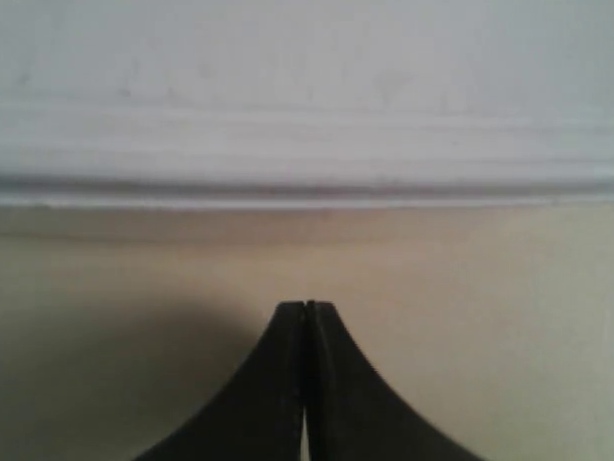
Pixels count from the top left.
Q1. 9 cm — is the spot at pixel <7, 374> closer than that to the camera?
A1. no

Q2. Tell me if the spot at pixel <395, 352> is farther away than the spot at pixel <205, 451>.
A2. yes

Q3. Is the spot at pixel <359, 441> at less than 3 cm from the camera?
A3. no

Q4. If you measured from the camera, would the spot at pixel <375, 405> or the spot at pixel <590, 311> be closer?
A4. The spot at pixel <375, 405>.

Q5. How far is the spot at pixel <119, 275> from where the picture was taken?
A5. 13.2 cm, roughly.

